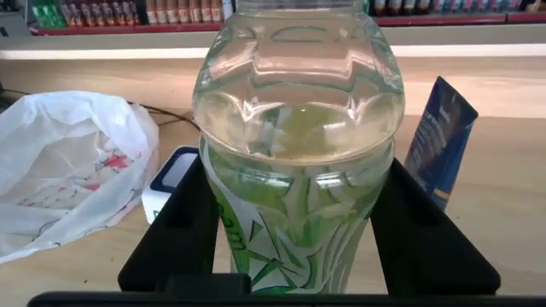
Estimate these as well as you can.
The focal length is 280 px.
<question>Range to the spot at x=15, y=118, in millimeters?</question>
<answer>494 millimeters</answer>
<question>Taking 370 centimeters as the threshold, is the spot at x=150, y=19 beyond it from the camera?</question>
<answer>No</answer>
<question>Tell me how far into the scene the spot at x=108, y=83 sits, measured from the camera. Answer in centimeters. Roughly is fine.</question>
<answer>73 centimeters</answer>
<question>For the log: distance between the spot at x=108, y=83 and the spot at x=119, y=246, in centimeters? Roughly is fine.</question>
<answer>51 centimeters</answer>
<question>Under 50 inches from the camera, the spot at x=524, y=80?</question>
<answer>Yes</answer>
